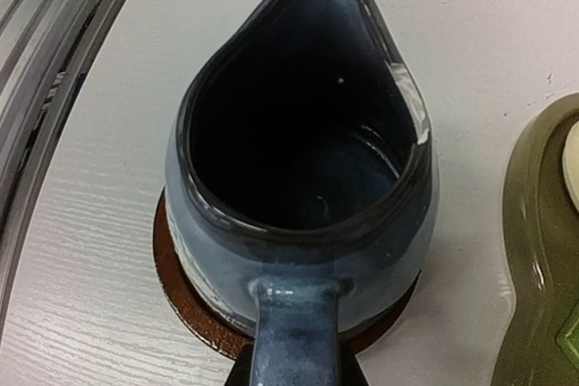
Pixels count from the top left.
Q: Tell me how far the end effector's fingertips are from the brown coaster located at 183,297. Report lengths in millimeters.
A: Around 64 mm.
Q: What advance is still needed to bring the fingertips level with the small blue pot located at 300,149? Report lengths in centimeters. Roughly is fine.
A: Around 6 cm.
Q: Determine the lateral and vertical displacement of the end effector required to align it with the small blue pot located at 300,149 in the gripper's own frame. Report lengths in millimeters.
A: Right by 2 mm and up by 31 mm.
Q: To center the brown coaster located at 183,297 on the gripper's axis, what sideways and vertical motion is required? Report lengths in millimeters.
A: Left by 43 mm and down by 20 mm.
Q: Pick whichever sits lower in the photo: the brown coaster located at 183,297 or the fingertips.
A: The fingertips.
